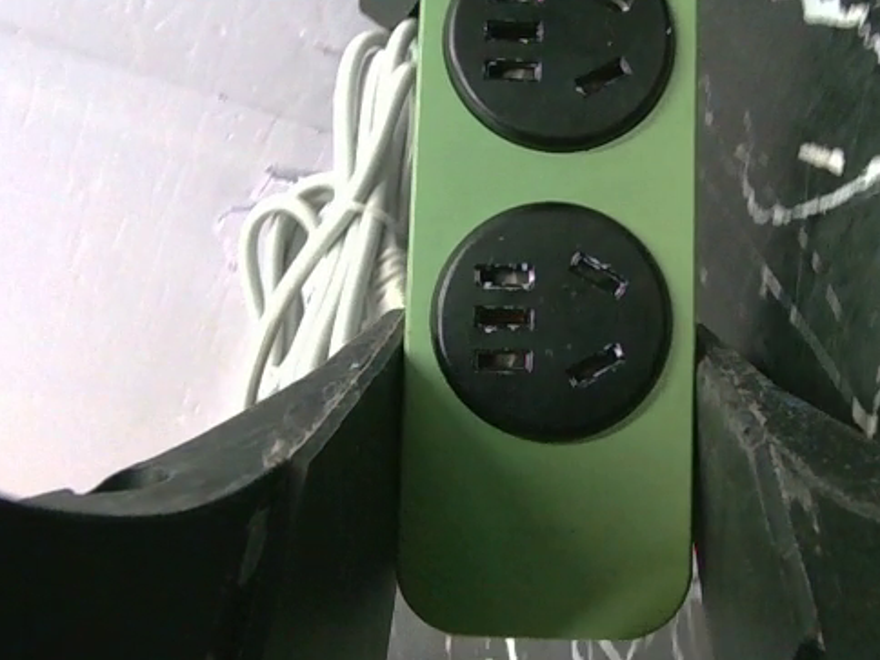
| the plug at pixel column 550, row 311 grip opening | 34 millimeters. |
